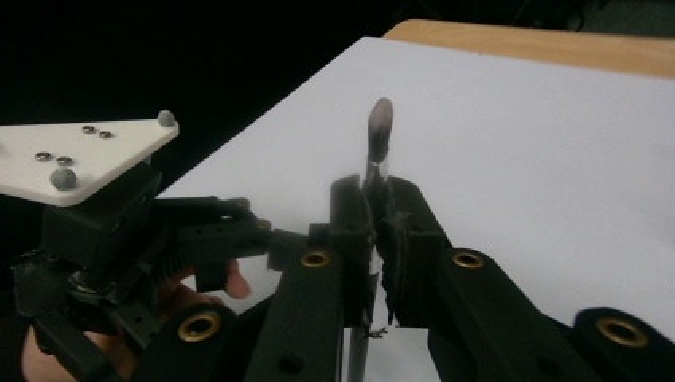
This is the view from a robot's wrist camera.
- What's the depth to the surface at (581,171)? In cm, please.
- 27.0 centimetres
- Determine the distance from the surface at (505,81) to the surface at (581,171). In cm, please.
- 14.2 centimetres
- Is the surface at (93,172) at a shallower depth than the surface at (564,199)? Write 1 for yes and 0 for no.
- 1
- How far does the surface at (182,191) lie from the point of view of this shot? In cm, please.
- 42.0 centimetres
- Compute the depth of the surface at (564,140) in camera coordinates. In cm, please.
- 29.4 centimetres
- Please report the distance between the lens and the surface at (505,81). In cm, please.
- 36.9 centimetres
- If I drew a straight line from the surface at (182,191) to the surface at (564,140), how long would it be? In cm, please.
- 40.5 centimetres
